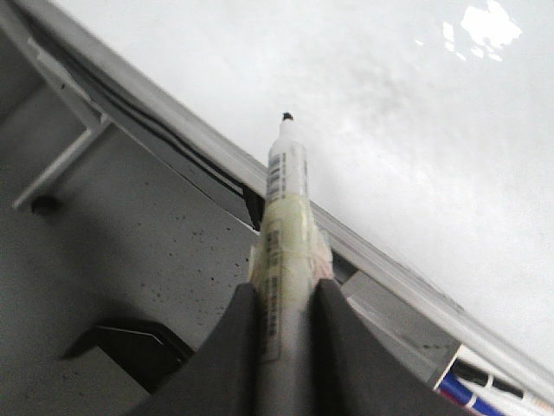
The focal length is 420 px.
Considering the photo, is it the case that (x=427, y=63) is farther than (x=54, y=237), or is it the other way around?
(x=54, y=237)

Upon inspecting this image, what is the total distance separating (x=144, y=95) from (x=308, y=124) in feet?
0.441

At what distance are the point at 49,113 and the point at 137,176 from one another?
34.3cm

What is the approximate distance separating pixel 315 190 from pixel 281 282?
0.178 metres

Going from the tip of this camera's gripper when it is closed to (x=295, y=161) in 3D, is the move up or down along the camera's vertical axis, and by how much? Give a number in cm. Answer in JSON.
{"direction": "up", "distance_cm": 4.5}

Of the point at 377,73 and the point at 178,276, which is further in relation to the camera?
the point at 178,276

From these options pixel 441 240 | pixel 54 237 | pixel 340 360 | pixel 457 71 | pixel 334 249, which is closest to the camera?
pixel 340 360

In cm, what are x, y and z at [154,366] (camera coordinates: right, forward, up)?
(-27.1, 91.8, -35.9)

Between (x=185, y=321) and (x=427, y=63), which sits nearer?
(x=427, y=63)

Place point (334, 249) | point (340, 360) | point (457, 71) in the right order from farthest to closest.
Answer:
1. point (334, 249)
2. point (457, 71)
3. point (340, 360)

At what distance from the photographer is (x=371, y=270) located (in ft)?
0.910

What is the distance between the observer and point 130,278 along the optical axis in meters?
1.128

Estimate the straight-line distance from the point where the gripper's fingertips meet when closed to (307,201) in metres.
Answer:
0.037

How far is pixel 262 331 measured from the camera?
0.091 metres

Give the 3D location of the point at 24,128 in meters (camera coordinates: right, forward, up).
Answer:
(-0.756, 1.263, 0.207)

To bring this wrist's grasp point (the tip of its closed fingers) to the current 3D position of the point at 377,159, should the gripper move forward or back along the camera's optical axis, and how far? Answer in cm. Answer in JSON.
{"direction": "forward", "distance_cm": 13.3}

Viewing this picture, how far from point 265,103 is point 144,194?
99.9 centimetres

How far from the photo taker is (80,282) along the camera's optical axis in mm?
1127

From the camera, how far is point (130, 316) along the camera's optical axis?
1.095 m

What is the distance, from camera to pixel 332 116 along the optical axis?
0.833 ft

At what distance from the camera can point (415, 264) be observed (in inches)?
10.45

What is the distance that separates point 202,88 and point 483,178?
187 millimetres

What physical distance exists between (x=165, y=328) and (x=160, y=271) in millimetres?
149

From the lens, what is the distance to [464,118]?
218 millimetres

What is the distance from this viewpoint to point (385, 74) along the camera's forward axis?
22.9 centimetres

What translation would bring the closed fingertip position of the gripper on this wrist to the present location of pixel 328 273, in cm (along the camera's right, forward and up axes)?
(1.3, 0.7, 1.0)

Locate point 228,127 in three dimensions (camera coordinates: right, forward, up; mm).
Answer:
(-37, 296, 50)
